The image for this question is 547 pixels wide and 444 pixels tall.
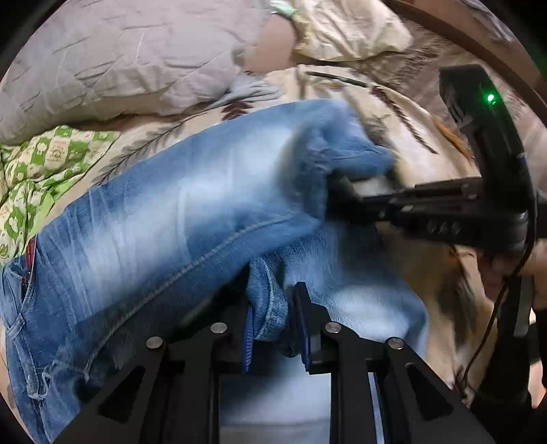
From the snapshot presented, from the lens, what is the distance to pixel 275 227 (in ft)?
0.456

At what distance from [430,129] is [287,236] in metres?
0.405

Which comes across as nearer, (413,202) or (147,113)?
(413,202)

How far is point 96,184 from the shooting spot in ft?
0.632

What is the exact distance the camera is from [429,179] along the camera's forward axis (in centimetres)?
24.5

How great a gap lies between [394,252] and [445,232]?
8.5cm

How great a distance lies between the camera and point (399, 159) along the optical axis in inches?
8.31

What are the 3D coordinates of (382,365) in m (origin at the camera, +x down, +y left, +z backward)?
(0.049, -0.042, -0.060)

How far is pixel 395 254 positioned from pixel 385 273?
29mm

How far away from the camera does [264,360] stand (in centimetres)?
12.6

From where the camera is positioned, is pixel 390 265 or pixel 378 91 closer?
pixel 390 265

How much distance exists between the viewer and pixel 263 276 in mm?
118

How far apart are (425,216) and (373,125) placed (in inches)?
9.26

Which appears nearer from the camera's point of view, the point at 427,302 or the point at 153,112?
the point at 427,302

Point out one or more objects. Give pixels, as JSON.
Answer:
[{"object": "grey quilted duvet", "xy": [120, 58]}]

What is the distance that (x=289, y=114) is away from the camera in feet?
0.666

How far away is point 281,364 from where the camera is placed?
0.411ft

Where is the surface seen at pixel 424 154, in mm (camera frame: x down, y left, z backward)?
(-140, -263, -274)
